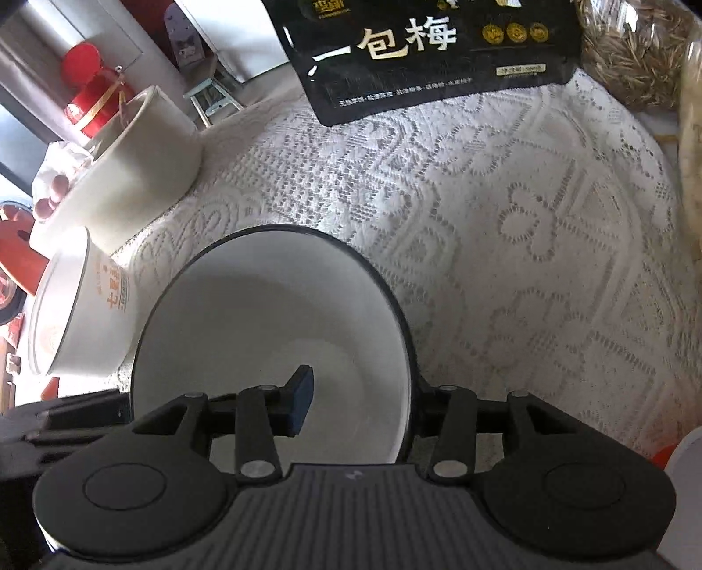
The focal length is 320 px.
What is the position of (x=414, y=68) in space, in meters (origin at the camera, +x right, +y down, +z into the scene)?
(0.047, -0.178, 0.209)

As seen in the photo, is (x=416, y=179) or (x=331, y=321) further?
(x=416, y=179)

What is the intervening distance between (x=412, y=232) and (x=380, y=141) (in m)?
0.092

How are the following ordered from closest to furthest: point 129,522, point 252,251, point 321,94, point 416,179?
1. point 129,522
2. point 252,251
3. point 416,179
4. point 321,94

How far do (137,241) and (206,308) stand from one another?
0.783 feet

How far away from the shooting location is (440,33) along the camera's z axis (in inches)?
7.20

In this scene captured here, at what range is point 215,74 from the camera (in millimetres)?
1008

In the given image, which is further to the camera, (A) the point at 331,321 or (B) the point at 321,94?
(B) the point at 321,94

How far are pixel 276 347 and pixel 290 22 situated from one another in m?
0.234

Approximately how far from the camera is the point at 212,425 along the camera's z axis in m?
0.083

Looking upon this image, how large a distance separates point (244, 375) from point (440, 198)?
159mm

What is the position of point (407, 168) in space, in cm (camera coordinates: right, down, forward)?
(3.8, -9.0, 21.9)

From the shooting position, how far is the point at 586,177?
170mm

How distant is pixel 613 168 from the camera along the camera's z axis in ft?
0.535

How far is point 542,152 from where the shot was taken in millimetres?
187

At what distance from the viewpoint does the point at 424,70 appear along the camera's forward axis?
0.210 meters

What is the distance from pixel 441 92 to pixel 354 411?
248mm

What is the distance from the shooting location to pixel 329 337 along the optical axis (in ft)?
0.489

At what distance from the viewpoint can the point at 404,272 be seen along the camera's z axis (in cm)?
19.2

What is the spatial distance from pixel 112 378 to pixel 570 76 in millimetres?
507

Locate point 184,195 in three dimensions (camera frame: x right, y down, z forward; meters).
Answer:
(-0.181, -0.106, 0.302)

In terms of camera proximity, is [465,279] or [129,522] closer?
[129,522]

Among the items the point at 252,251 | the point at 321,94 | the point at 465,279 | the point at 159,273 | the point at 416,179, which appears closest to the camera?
the point at 252,251
